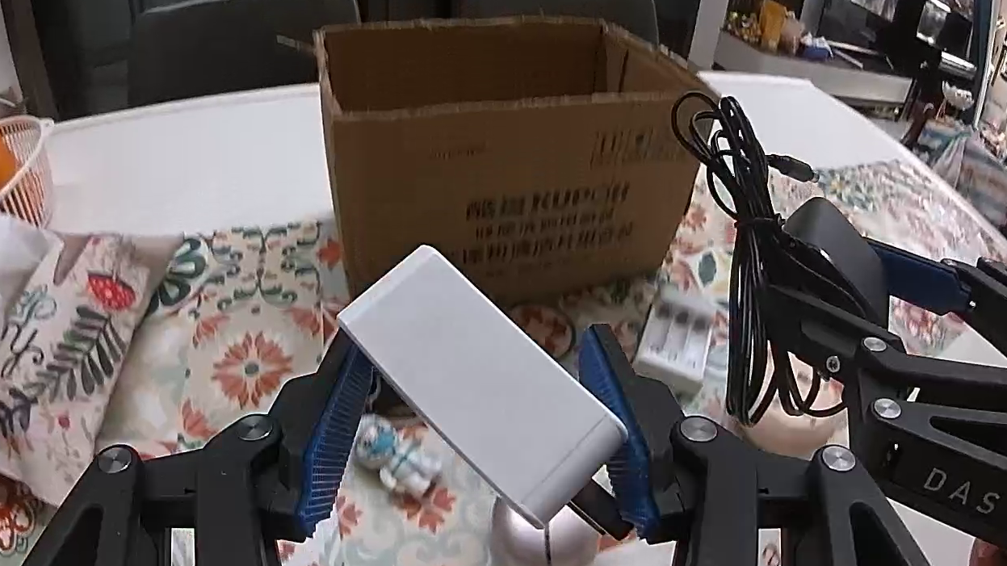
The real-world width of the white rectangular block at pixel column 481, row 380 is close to 2 centimetres.
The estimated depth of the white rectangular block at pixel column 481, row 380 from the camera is 8 centimetres.
